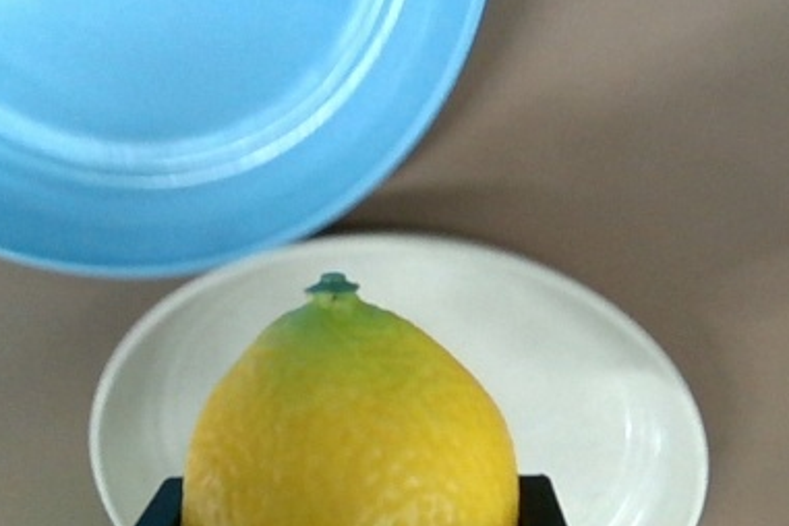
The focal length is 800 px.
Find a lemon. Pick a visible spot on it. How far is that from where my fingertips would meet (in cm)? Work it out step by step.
Where the fingertips would meet: pixel (358, 506), depth: about 16.4 cm
Lemon: pixel (348, 520), depth: about 11.6 cm
Ahead = object depth - fingertip depth = 11.6 - 16.4 = -4.8 cm
Right of the fingertips: about 0.2 cm
Down from the fingertips: about -1.5 cm
Distance = sqrt(ahead^2 + right^2 + down^2) = sqrt((-4.8)^2 + 0.2^2 + (-1.5)^2) = 5.0 cm
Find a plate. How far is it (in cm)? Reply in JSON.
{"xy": [597, 406], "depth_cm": 25.4}
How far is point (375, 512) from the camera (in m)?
0.117
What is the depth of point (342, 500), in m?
0.117
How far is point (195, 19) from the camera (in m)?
0.202
